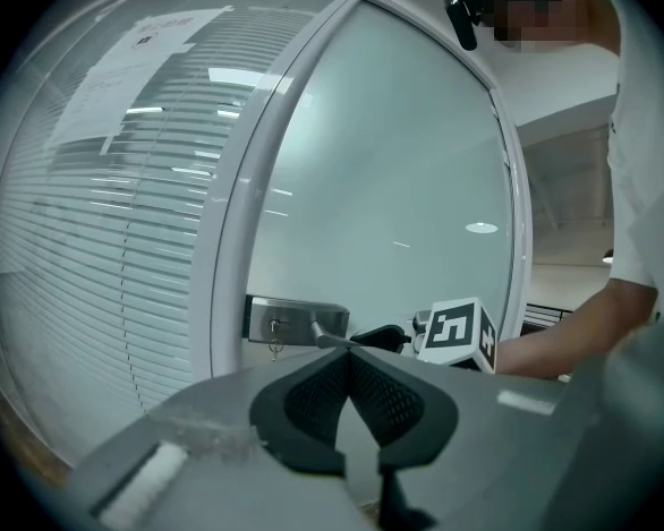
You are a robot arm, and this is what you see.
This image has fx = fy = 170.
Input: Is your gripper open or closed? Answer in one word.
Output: Closed
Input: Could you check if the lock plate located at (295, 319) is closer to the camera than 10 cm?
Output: no
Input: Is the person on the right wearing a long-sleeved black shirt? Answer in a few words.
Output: No, a white short-sleeved one.
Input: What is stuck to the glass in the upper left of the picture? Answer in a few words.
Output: A sheet of white paper
